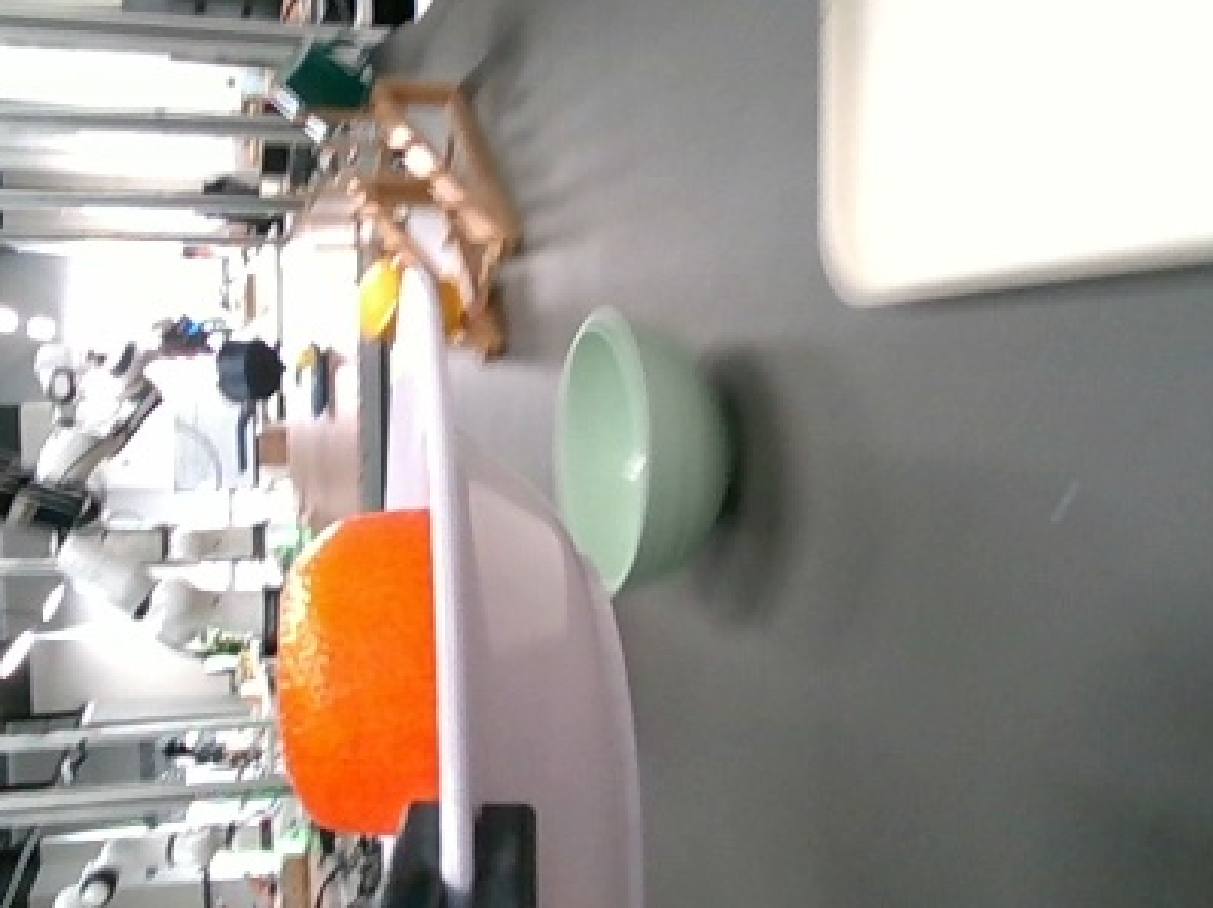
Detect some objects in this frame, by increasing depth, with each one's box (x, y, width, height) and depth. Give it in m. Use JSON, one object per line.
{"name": "orange fruit", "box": [277, 509, 162, 326], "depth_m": 0.218}
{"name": "light green bowl", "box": [555, 308, 176, 286], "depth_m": 0.512}
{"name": "yellow fruit", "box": [357, 256, 45, 85], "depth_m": 0.997}

